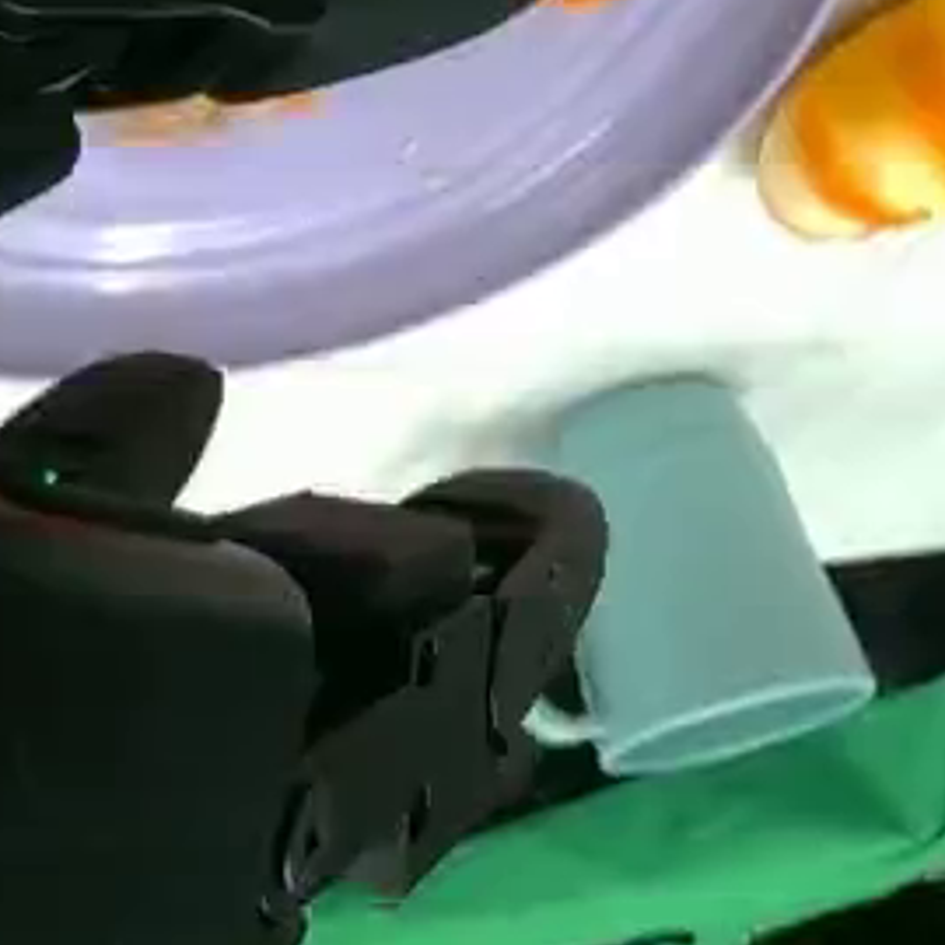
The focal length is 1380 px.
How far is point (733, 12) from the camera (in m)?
0.237
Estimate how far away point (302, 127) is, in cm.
25.9
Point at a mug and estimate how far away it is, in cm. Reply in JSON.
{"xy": [715, 642], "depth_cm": 36.4}
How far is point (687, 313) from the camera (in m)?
0.374
